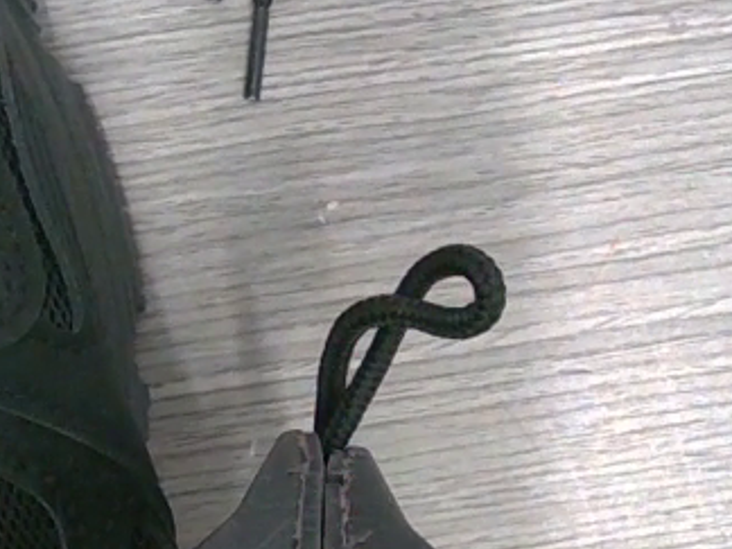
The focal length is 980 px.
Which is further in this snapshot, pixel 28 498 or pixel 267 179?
pixel 267 179

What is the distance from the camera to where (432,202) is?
0.19 meters

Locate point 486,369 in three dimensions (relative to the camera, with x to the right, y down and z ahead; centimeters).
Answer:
(2.3, 1.9, 19.0)

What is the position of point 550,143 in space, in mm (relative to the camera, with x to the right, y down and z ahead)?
(36, -25, 193)

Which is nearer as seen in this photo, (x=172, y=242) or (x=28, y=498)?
(x=28, y=498)

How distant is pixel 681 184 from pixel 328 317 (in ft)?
0.24

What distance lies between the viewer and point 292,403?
0.620ft

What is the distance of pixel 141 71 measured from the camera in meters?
0.19

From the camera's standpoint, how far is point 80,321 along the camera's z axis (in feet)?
0.42

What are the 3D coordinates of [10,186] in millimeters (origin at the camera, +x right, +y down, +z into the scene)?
(-46, -11, 126)

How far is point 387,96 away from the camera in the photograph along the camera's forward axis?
0.19 m

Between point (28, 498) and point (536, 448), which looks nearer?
point (28, 498)

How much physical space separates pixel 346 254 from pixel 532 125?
0.04 metres

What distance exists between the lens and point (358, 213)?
191 millimetres

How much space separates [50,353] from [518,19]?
11.6 cm

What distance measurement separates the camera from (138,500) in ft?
0.43

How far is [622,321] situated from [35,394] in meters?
0.12

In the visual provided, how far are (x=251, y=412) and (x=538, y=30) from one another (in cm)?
9.3

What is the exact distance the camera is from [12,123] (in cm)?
12.9

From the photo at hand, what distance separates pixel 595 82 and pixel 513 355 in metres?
0.06

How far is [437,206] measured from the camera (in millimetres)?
192
